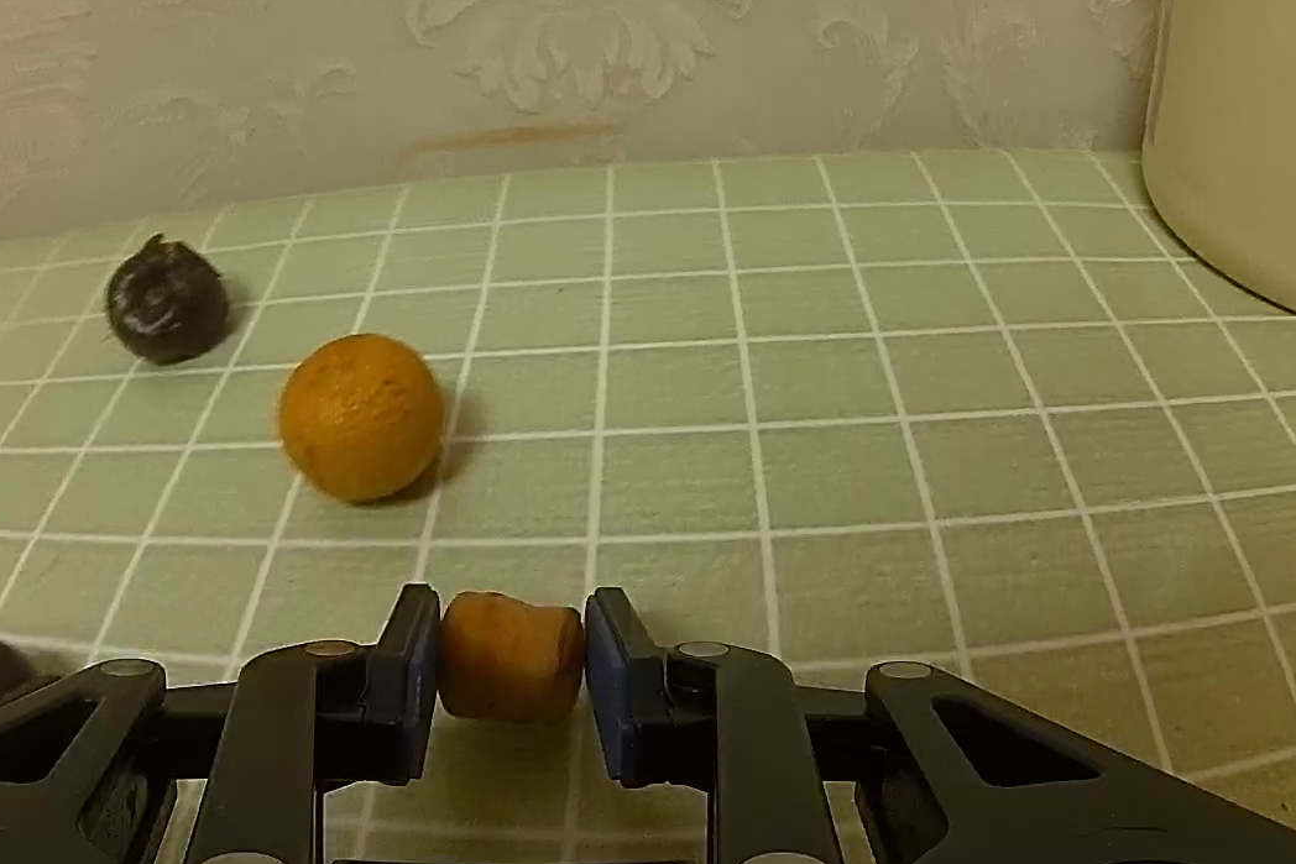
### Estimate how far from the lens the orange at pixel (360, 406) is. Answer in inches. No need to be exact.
About 8 inches

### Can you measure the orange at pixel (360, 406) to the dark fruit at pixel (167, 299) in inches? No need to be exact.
About 4 inches

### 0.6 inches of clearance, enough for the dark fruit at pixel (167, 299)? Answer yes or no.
No

